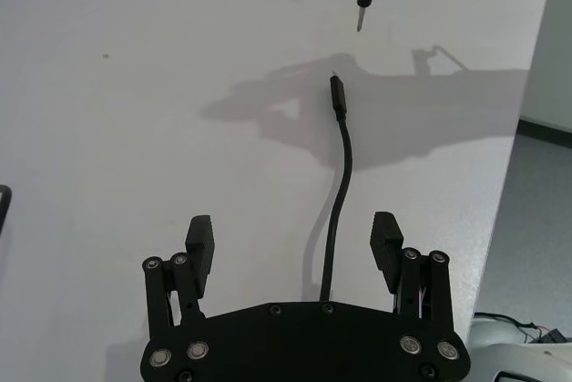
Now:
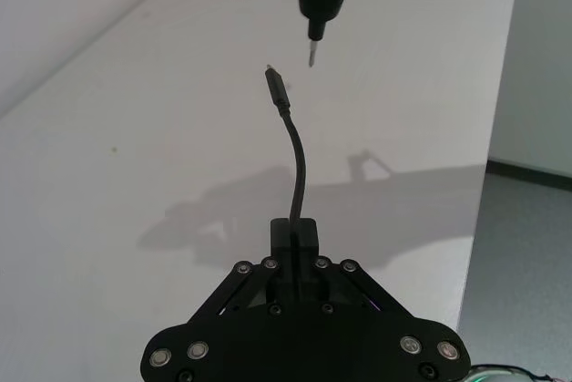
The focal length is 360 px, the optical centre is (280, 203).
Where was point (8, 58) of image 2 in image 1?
out of view
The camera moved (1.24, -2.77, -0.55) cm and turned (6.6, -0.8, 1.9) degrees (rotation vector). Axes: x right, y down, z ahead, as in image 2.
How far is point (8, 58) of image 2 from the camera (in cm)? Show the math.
In image 1: out of view, so can't triangulate
Depth ≈ 43.2 cm
